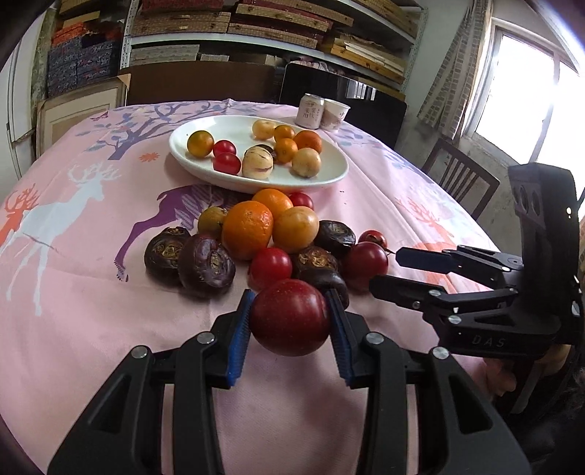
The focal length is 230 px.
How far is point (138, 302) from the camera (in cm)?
12.6
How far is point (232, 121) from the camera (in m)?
0.361
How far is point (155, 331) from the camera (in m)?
0.116
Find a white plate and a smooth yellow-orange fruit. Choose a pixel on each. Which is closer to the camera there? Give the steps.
White plate: pixel (234, 129), depth: about 36.3 cm
Smooth yellow-orange fruit: pixel (295, 230), depth: about 17.2 cm
Compare the depths: 17.2 < 36.3
Answer: smooth yellow-orange fruit
